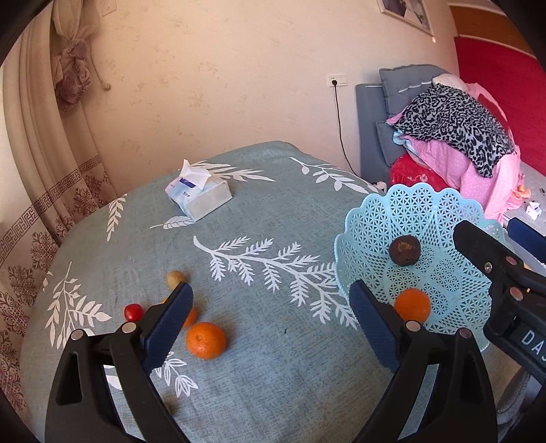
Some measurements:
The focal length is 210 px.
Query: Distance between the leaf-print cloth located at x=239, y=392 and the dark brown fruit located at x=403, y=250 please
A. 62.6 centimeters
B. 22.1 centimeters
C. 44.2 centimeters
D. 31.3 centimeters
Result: B
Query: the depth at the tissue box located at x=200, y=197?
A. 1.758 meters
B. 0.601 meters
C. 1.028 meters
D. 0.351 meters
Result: D
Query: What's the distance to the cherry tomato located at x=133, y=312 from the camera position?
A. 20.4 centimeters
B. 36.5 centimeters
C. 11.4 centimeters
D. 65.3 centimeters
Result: A
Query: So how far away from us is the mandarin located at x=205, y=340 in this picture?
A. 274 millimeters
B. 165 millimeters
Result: B
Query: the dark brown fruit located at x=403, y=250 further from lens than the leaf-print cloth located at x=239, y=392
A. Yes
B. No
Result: A
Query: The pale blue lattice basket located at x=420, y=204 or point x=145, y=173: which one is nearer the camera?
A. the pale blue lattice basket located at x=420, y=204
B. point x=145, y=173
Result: A
